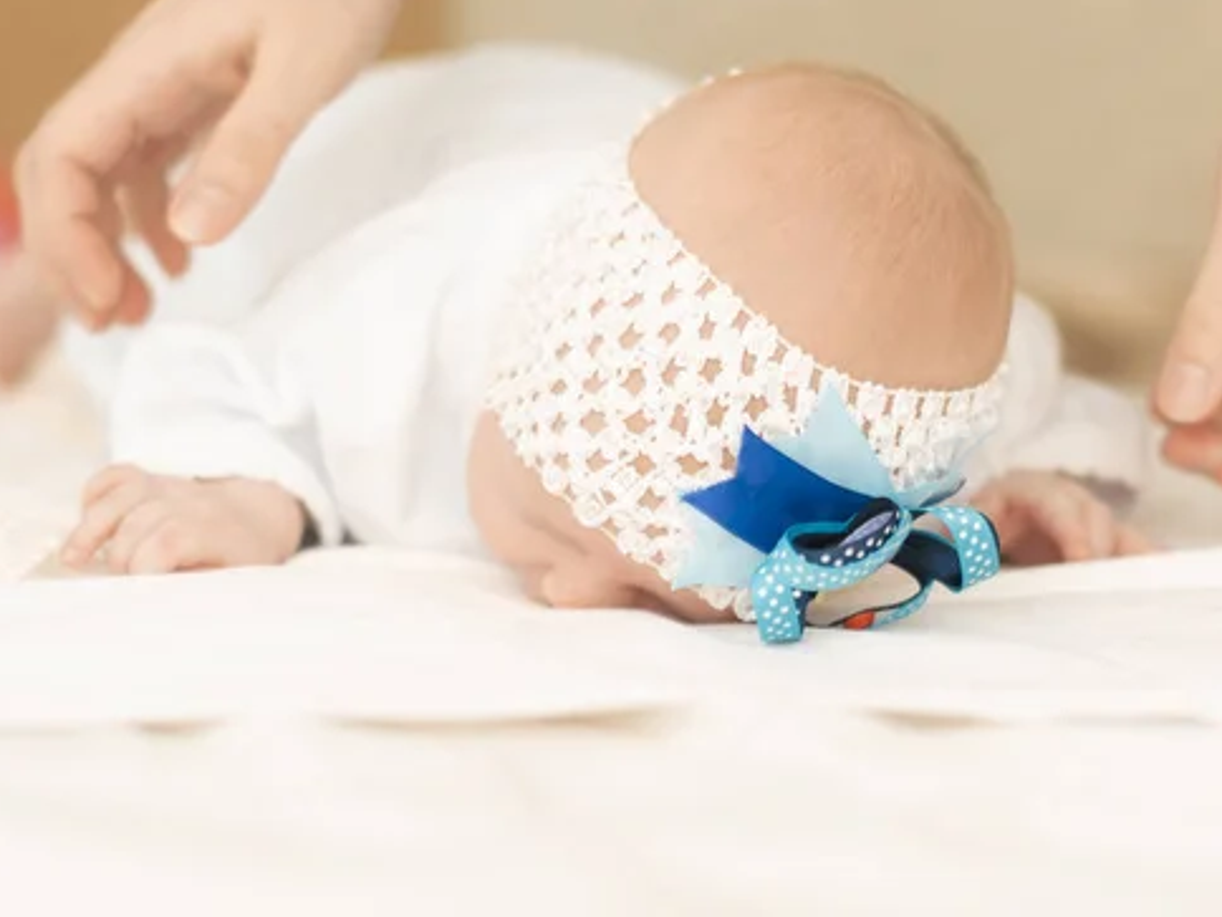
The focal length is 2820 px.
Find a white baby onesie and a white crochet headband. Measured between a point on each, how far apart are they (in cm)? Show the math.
White baby onesie: at (422, 357), depth ≈ 80.3 cm
White crochet headband: at (675, 377), depth ≈ 67.6 cm
Offset across the image ≈ 7.5 cm
Depth offset = 80.3 - 67.6 = 12.7 cm
Distance = √(offset across the image² + depth offset²) = √(7.5² + 12.7²) = 14.7 cm
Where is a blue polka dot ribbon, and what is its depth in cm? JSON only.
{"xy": [829, 526], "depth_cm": 66.7}
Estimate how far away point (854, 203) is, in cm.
67.8
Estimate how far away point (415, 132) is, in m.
0.944
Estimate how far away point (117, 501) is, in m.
0.736
